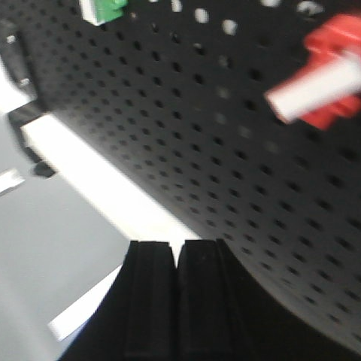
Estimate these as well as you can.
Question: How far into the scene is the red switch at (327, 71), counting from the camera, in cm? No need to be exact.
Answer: 14 centimeters

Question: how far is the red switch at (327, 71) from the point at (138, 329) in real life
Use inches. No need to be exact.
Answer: 4 inches

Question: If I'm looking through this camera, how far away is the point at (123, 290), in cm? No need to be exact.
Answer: 9 centimeters

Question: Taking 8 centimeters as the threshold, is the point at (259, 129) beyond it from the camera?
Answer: Yes

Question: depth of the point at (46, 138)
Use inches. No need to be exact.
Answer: 15 inches

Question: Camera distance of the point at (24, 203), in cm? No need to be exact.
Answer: 136 centimeters

